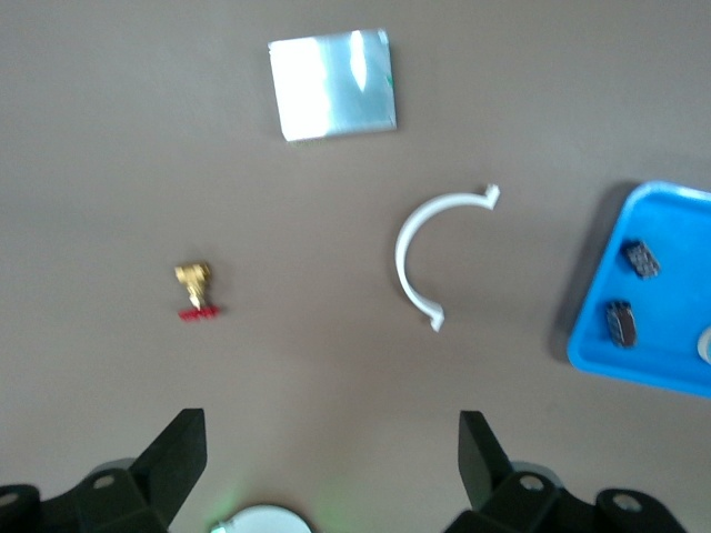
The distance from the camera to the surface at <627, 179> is 55 cm.
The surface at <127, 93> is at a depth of 52 cm.
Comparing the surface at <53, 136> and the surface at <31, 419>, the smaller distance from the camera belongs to the surface at <53, 136>.
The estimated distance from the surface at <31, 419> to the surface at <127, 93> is 50 cm.
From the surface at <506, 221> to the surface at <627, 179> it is 16 cm.
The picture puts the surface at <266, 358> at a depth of 62 cm.
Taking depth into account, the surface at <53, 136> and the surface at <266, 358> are 39 cm apart.
